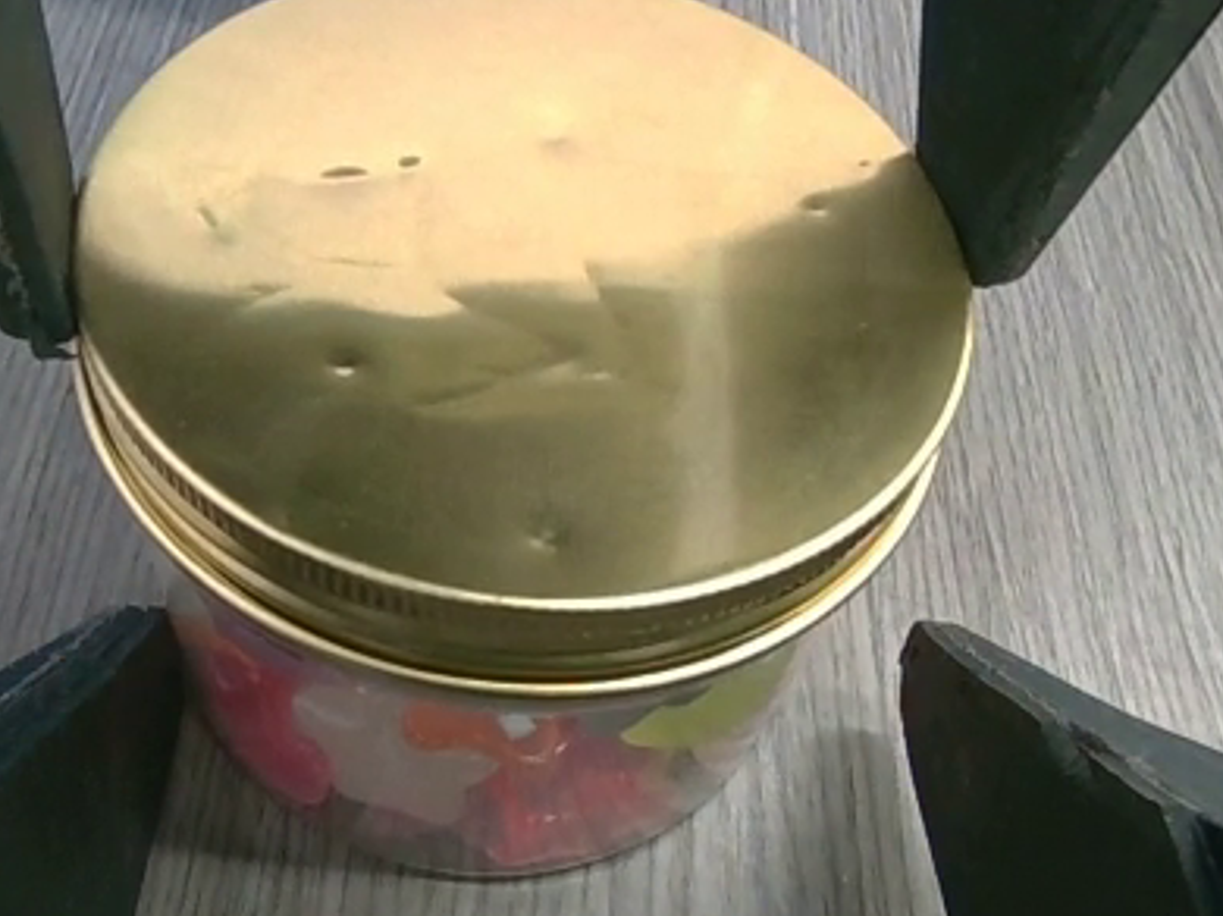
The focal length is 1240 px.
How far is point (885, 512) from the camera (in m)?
0.10
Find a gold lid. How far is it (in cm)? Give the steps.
Location: (528, 312)
Edges: (83, 319), (970, 319)
Span in the image = 970 - 83 = 887 px
True span ≈ 7.6 cm
Distance = focal length * true span / span in the image = 1240 * 7.6 / 887 = 10.6 cm
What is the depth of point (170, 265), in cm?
10.2
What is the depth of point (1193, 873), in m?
0.08
